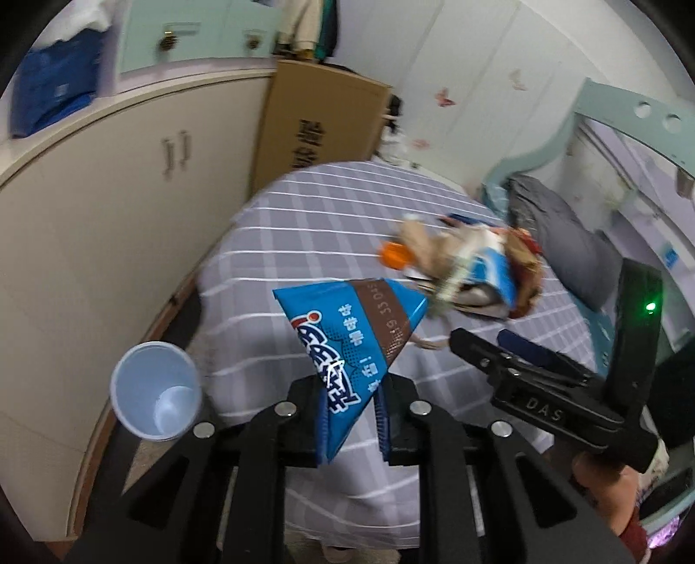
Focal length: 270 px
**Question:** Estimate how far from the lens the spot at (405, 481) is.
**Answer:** 5.2 inches

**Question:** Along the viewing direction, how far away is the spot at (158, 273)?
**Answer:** 26.9 inches

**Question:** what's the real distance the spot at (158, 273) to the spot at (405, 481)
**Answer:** 33.8 inches

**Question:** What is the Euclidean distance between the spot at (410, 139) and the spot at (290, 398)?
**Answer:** 68.1 inches

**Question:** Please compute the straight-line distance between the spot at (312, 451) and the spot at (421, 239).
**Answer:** 9.7 inches

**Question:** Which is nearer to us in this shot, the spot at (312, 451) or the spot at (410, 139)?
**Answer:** the spot at (312, 451)

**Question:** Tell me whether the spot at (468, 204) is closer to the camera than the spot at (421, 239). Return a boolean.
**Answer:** false

